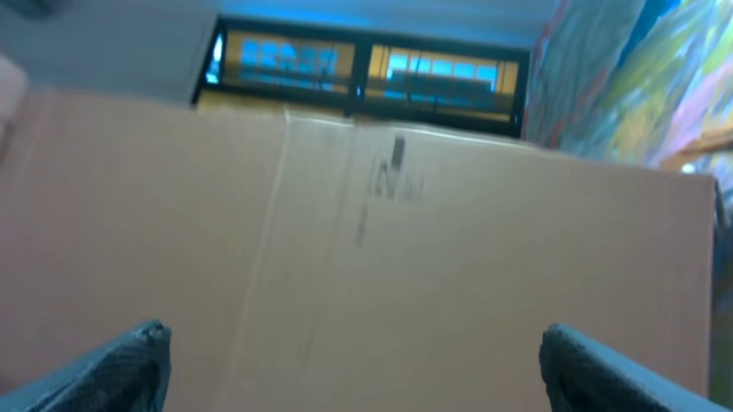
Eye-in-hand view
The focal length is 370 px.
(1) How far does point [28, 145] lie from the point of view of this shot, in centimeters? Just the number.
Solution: 90.2
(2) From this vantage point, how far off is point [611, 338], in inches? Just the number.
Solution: 24.8
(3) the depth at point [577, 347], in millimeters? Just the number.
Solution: 82
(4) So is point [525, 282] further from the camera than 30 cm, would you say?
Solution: Yes
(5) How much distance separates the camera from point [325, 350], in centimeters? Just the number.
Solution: 68.3
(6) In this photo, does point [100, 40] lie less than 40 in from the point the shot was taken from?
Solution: No
